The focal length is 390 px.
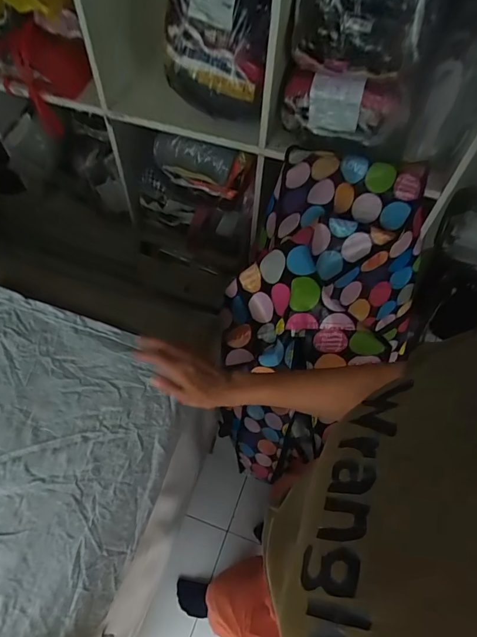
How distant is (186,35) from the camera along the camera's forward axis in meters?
0.963

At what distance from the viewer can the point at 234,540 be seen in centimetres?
112.9

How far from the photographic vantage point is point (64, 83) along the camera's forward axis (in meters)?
1.076

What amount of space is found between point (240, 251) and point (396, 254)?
2.143ft

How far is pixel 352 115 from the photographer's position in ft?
3.191

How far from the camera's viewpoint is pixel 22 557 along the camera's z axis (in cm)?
43.6

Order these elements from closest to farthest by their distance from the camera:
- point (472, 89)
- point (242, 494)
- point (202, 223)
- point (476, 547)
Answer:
point (476, 547) < point (472, 89) < point (242, 494) < point (202, 223)

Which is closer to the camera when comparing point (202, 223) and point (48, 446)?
point (48, 446)

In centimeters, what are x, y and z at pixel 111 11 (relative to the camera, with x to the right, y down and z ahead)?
(-27.5, -62.1, 94.6)

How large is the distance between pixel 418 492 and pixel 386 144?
92.0cm

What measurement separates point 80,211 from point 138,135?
0.464m

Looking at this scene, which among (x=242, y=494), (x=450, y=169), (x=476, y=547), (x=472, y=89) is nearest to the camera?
(x=476, y=547)

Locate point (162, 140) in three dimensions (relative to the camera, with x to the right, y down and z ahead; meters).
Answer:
(-0.206, -0.437, 1.109)

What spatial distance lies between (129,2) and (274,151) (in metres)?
0.414

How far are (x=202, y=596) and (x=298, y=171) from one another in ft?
3.744

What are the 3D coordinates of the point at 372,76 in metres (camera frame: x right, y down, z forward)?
(0.261, -0.463, 0.917)

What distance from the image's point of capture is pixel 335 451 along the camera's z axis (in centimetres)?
29.0

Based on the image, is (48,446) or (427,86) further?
(427,86)

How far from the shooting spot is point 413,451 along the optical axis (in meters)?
0.242

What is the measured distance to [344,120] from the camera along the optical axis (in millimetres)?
980

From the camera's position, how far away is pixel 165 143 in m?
1.116

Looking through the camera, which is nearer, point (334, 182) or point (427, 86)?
point (334, 182)

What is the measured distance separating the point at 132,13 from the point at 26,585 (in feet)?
3.546
